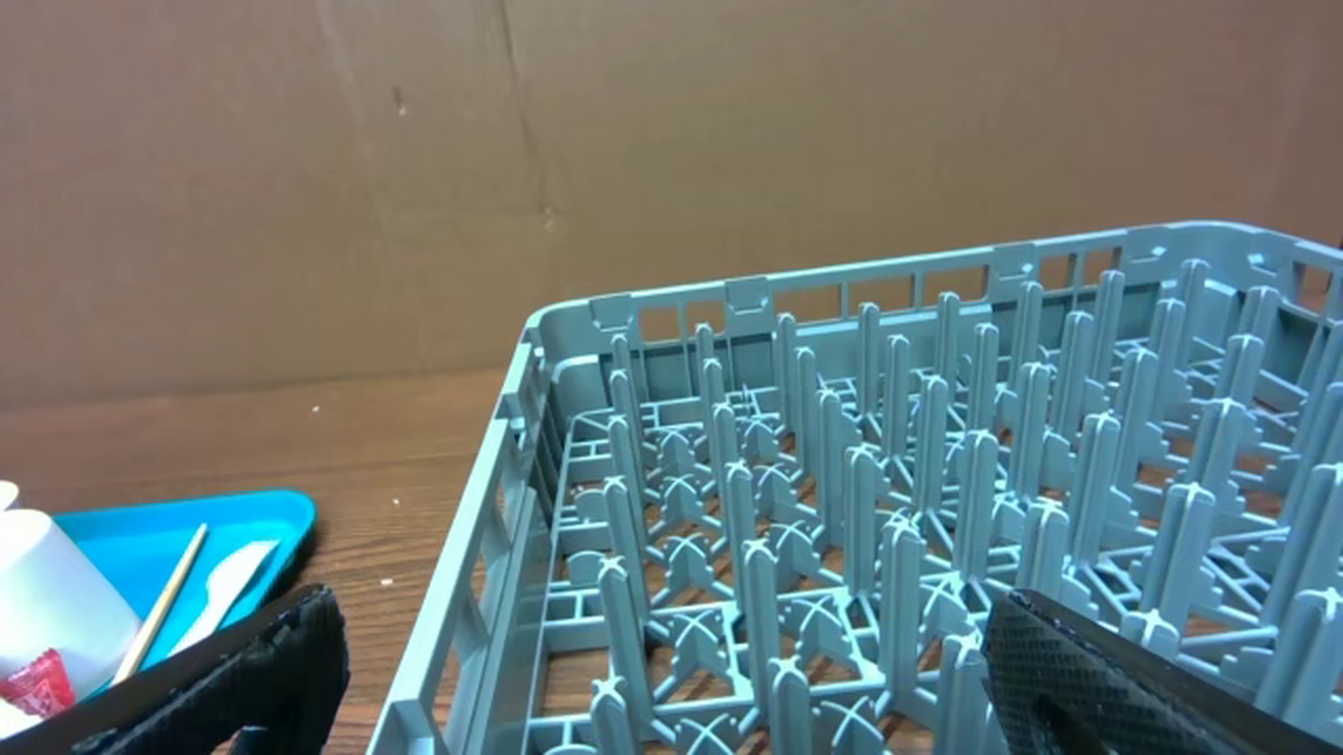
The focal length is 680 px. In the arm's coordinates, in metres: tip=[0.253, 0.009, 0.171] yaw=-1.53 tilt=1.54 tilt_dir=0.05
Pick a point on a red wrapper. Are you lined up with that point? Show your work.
Red wrapper: pixel (34, 691)
Spot straight below the gripper: below the picture
Error right in the picture ~ -0.304 m
Error up in the picture ~ 0.135 m
Picture right, in the arm's axes = (cos(yaw), sin(yaw)) = (cos(-1.53), sin(-1.53)) = (0.041, -0.999)
Picture up, in the arm's axes = (-sin(yaw), cos(yaw)) = (0.999, 0.041)
Move = error right * picture right + error up * picture up = -0.304 * (0.041, -0.999) + 0.135 * (0.999, 0.041) = (0.122, 0.309) m
Target = tip + move = (0.253, 0.009) + (0.122, 0.309) = (0.375, 0.318) m
Distance to move = sqrt(0.122**2 + 0.309**2) = 0.332 m
Lined up (within 0.02 m)? 0.332 >= 0.02, so no
